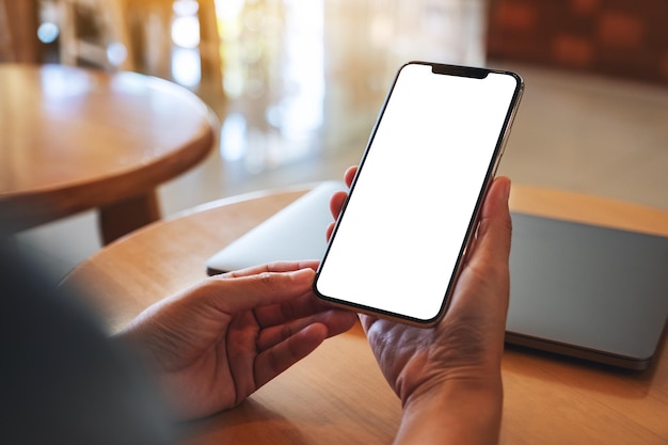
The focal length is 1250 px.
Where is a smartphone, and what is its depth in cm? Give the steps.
Location: (418, 192)
Opposite edges: (365, 312), (474, 68)
Size in the image = √((474 - 365)² + (312 - 68)²) = 267 px
Real size ≈ 15.9 cm
Distance = focal length × real size / size in the image = 1250 × 15.9 / 267 = 74.4 cm
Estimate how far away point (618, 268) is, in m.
0.812
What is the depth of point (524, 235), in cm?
85.9
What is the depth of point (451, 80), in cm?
76.8
